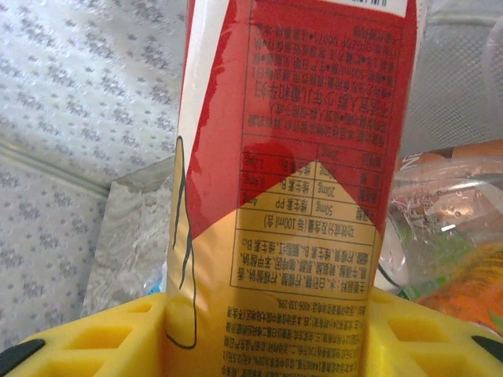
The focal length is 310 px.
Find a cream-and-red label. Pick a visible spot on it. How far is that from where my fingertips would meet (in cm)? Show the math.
Where the fingertips would meet: pixel (256, 305), depth ≈ 9.3 cm
Cream-and-red label: pixel (284, 176), depth ≈ 6.5 cm
Forward = object depth - fingertip depth = 6.5 - 9.3 = -2.8 cm
Right of the fingertips ≈ 0.6 cm
Down from the fingertips ≈ -3.8 cm
Total distance = √(forward² + right² + down²) = √((-2.8)² + 0.6² + (-3.8)²) = 4.8 cm
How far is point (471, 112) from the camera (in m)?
0.210
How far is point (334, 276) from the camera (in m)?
0.066
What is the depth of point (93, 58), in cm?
50.5
